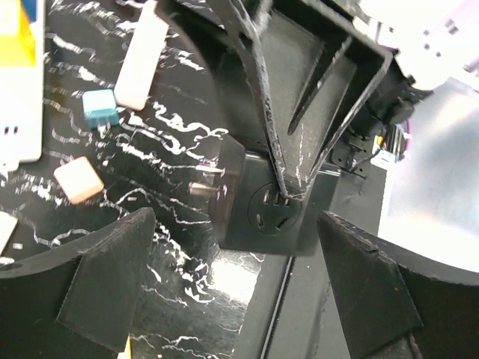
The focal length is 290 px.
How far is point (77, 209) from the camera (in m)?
0.376
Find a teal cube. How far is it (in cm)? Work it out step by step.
Position in the image: (99, 107)
Endpoints: (97, 90), (103, 125)
Size in pixels = √((103 - 97)² + (125 - 90)²) = 36 px
Physical size ≈ 5.1 cm
Depth = focal length × physical size / size in pixels = 290 × 5.1 / 36 = 41.1 cm
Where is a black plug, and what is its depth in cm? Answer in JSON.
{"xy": [263, 202], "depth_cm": 15.3}
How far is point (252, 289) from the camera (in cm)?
39.0
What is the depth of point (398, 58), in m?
0.382
